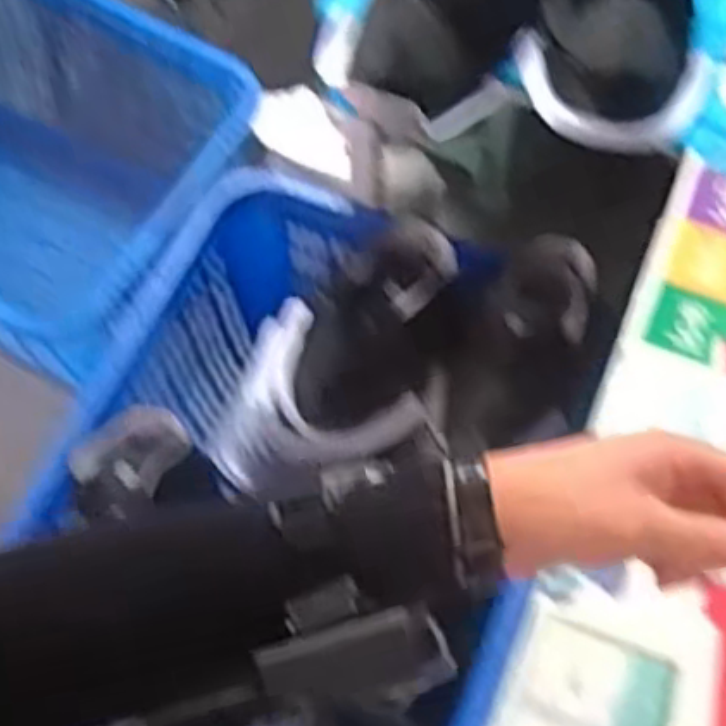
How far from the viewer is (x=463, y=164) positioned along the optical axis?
5.892 ft

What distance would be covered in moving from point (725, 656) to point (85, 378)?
1.009m

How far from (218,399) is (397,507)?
1172 mm

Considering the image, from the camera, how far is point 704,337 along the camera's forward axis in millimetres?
948

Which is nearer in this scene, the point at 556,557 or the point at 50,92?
the point at 556,557

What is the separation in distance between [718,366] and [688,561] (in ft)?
1.601

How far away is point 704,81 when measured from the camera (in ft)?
3.493

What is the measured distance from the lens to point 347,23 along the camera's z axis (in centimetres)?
108.5

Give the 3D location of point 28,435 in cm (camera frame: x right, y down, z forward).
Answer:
(-55.2, 11.7, 179.0)

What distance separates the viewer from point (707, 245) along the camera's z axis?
0.985 m

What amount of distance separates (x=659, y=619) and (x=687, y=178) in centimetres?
43.9

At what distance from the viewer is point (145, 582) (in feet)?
1.579

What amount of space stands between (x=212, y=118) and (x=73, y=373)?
499mm

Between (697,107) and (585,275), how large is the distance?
309mm

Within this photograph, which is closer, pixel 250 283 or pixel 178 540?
pixel 178 540

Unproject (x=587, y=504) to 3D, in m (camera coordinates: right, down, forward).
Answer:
(0.101, 0.063, 0.474)

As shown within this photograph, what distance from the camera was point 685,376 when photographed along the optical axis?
93.7 centimetres

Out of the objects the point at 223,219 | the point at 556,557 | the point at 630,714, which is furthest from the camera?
the point at 223,219

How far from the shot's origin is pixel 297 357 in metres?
1.405

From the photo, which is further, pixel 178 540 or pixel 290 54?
pixel 290 54

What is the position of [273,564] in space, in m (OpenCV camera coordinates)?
(-0.039, 0.089, 0.477)

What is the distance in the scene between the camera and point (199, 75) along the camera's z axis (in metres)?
1.686

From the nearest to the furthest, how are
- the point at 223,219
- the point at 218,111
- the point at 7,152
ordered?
1. the point at 223,219
2. the point at 218,111
3. the point at 7,152
